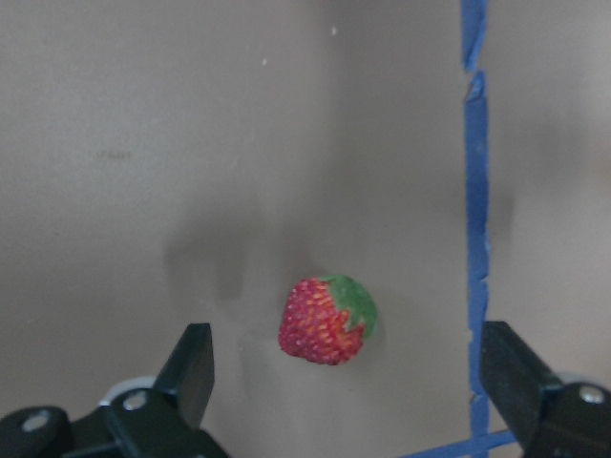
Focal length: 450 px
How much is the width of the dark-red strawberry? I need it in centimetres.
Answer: 3.3 centimetres.
